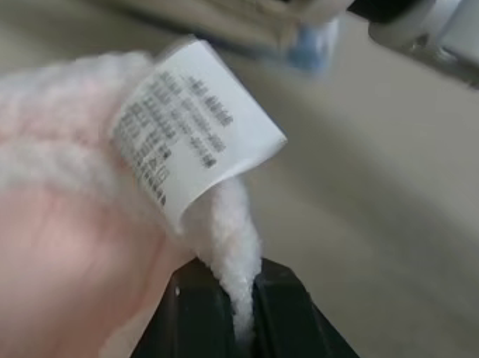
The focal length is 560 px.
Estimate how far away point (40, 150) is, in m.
0.112
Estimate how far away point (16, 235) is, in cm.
11.3
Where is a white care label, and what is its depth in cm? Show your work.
Position in the image: (193, 131)
Edges: (134, 177), (241, 84)
Size in pixels = √((241 - 134)² + (177 - 84)²) = 142 px
Real size ≈ 2.4 cm
Distance = focal length · real size / size in pixels = 560 · 2.4 / 142 = 9.5 cm
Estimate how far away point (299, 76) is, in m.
0.386
